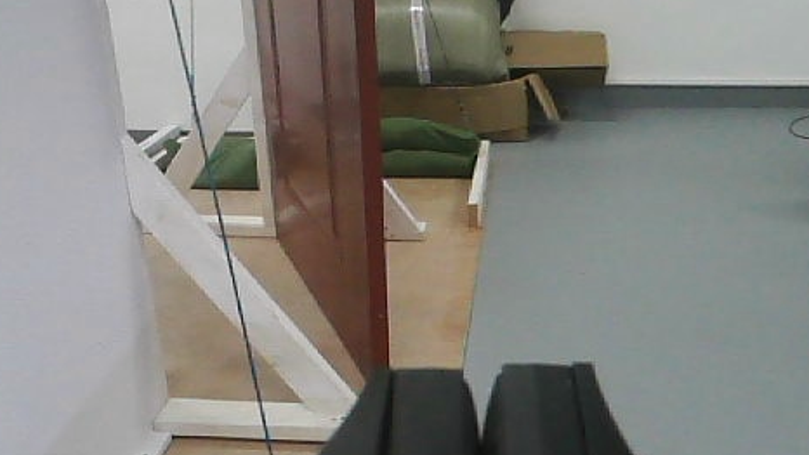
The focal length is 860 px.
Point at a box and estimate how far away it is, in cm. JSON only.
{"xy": [568, 58], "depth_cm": 354.6}
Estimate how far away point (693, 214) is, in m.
2.692
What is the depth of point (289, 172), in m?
2.187
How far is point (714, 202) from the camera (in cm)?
277.4
